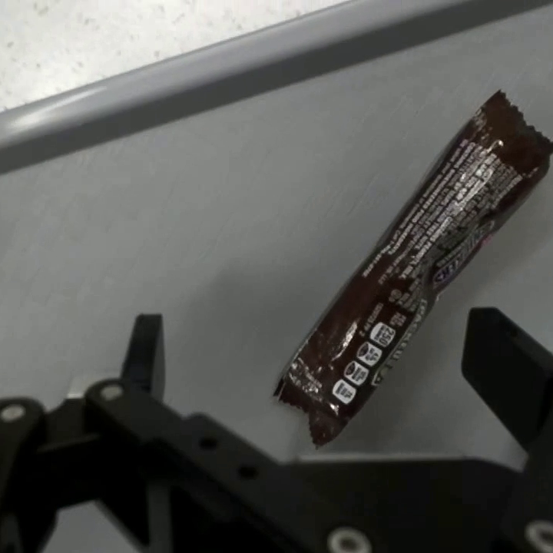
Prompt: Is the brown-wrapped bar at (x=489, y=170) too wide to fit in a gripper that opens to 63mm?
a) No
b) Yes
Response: a

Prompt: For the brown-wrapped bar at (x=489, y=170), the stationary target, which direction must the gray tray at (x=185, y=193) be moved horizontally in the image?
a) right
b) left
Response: a

